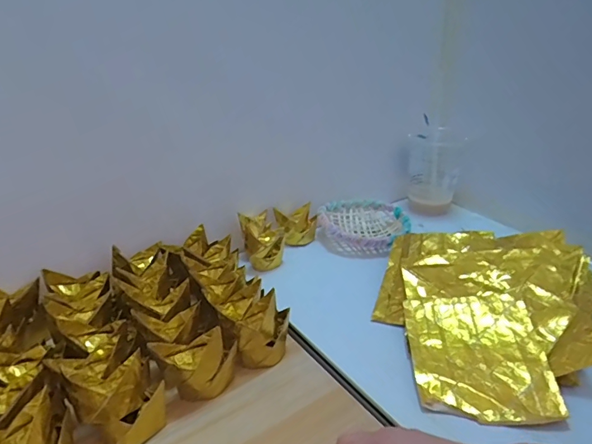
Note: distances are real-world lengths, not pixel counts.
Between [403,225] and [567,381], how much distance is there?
0.946 feet

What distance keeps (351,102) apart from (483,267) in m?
0.353

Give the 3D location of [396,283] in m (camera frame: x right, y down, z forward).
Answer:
(0.114, 0.069, 0.499)

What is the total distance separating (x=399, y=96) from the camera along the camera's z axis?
2.044 feet

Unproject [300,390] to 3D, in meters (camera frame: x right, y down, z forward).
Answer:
(0.004, 0.152, 0.398)

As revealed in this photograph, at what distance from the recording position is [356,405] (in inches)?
14.62

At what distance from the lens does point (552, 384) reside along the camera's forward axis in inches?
14.29

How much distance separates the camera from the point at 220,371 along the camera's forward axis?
38.3 centimetres

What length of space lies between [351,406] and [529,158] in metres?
0.348

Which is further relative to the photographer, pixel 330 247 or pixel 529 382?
pixel 330 247

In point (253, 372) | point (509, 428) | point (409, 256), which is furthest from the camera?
point (409, 256)

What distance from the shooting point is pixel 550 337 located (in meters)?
0.393

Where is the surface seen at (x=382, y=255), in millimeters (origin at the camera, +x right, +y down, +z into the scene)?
(114, 44, 577)

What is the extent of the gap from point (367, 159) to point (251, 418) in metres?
0.473

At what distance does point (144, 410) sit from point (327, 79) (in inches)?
21.85

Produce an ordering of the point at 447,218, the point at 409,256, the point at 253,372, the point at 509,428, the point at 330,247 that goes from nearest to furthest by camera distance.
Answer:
the point at 509,428 < the point at 253,372 < the point at 409,256 < the point at 330,247 < the point at 447,218

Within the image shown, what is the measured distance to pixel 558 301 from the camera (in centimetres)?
41.3

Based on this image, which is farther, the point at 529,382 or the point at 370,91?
the point at 370,91

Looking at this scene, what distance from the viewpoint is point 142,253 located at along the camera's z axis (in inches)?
19.88

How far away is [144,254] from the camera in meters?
0.503

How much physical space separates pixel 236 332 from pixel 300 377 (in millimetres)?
77

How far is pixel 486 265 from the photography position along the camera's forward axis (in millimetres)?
462

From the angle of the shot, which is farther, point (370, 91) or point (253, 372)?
point (370, 91)
